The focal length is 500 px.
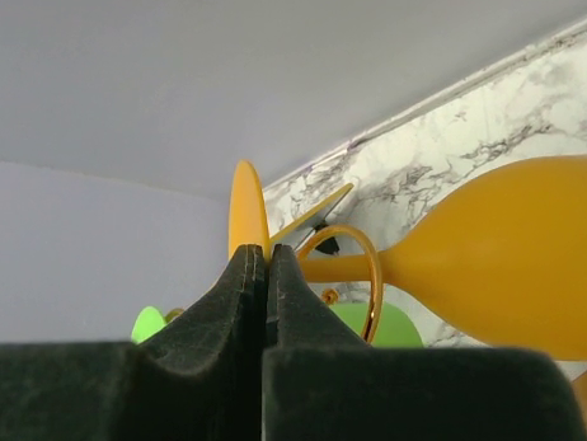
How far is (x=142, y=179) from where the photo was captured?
87.5 cm

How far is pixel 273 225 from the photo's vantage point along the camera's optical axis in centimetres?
84.9

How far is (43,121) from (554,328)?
2.174 feet

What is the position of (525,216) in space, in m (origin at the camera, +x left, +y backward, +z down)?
(-0.071, -0.153, -0.001)

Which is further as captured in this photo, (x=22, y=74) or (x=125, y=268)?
(x=125, y=268)

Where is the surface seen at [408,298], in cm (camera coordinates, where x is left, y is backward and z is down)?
(-13.2, -57.9, 8.9)

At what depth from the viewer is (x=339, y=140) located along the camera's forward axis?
2.379 feet

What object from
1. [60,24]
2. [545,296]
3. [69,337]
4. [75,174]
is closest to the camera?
[545,296]

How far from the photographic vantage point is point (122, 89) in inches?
22.65

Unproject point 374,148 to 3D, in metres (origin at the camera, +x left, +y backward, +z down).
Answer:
(-0.109, -0.669, -0.098)

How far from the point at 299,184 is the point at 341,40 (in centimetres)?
33.8

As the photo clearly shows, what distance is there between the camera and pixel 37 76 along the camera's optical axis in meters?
0.54

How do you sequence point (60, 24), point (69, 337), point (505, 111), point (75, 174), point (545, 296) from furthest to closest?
1. point (75, 174)
2. point (69, 337)
3. point (505, 111)
4. point (60, 24)
5. point (545, 296)

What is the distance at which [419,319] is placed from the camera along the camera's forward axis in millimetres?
559

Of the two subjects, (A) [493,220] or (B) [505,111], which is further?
(B) [505,111]

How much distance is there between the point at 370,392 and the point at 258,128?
0.67m

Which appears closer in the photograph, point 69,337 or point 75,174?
point 69,337

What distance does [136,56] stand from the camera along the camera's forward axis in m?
0.51

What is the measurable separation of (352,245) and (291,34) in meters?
0.30

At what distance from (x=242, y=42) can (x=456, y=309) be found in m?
0.40

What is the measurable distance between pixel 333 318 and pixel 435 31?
1.517 ft

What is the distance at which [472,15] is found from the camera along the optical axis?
18.12 inches

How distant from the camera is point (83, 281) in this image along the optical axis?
80.1cm
